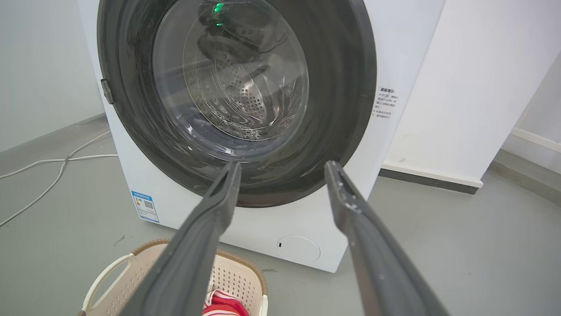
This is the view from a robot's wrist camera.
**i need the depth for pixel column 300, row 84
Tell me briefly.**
37.2 cm from the camera.

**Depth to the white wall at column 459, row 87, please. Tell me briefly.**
Close to 78.9 cm.

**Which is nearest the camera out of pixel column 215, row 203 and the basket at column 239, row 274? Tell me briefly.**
pixel column 215, row 203

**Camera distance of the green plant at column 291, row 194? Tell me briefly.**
There isn't a green plant in this view.

